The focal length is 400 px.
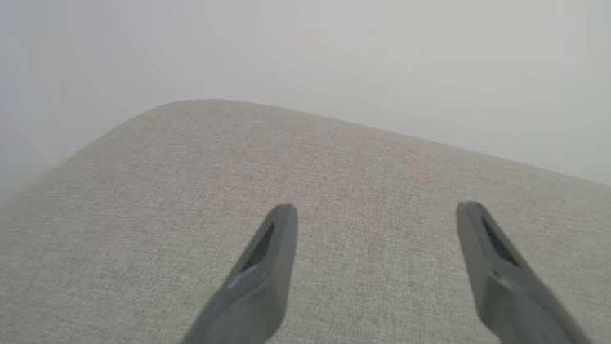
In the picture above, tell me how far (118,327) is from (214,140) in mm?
174

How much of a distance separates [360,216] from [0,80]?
648mm

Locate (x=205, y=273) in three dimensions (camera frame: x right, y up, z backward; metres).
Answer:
(-0.054, -0.055, -0.235)

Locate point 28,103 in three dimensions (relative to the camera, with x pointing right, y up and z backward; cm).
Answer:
(-44.1, 11.2, -71.5)

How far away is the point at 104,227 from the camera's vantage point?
0.265 metres

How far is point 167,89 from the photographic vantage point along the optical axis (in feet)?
2.091

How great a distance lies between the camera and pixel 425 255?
0.242 meters

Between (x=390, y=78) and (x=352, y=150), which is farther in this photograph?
(x=390, y=78)

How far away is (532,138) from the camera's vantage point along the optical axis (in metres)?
0.517

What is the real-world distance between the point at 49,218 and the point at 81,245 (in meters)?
0.036

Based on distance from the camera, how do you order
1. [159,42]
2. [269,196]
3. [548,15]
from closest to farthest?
1. [269,196]
2. [548,15]
3. [159,42]

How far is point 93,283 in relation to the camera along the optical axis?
9.08 inches

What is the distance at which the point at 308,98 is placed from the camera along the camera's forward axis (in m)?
0.581

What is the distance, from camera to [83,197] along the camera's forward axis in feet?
0.951

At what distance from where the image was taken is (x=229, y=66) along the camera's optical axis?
1.930 feet

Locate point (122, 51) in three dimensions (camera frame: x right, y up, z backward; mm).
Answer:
(-262, 175, -622)

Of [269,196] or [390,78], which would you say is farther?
[390,78]

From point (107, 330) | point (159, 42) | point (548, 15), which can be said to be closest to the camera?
point (107, 330)

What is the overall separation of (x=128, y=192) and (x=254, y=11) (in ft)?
1.092

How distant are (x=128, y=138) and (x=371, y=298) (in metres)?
0.243

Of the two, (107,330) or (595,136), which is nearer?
(107,330)

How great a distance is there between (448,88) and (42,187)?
442 mm

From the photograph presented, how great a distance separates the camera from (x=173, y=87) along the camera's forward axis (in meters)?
0.633
